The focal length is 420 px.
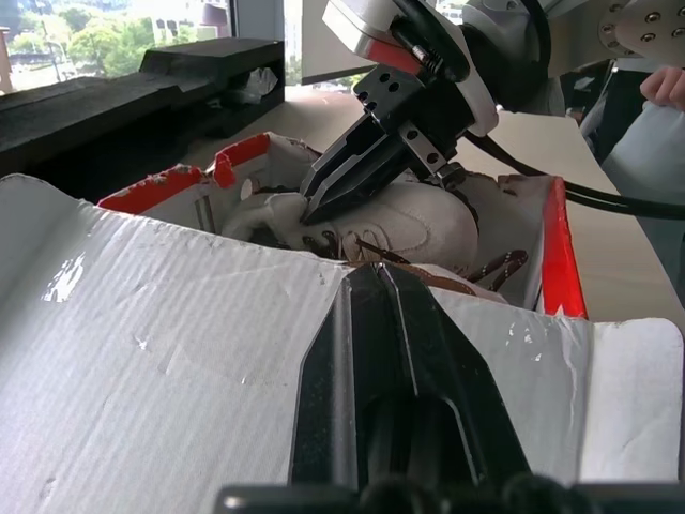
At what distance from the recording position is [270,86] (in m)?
0.62

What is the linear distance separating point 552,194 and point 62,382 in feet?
0.74

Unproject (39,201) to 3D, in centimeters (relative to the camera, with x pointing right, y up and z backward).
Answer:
(-12.0, 2.2, -16.5)

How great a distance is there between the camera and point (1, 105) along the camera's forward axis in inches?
12.77

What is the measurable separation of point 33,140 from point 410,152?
0.777ft

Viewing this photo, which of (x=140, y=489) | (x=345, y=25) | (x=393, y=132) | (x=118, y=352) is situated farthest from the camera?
(x=393, y=132)

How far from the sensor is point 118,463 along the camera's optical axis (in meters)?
0.11

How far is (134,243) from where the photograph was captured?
158 millimetres

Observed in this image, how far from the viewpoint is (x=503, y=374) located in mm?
111

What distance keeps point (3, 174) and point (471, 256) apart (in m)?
0.28

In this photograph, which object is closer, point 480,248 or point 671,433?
point 671,433

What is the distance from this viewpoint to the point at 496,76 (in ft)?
0.67

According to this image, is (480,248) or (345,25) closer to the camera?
(345,25)

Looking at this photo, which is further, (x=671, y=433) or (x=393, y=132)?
(x=393, y=132)

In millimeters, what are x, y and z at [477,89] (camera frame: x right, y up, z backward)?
(64, 80, -197)

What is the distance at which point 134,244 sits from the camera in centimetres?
15.8

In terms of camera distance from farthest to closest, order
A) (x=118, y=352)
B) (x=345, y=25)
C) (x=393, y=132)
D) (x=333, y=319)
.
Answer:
(x=393, y=132), (x=345, y=25), (x=118, y=352), (x=333, y=319)

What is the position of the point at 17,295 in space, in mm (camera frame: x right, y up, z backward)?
(-120, -14, -154)

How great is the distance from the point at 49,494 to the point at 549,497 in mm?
125

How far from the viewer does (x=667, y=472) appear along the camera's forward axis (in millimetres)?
86

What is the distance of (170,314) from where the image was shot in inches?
5.43

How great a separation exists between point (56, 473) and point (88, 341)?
4.1 cm

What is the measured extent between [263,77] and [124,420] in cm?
56.4
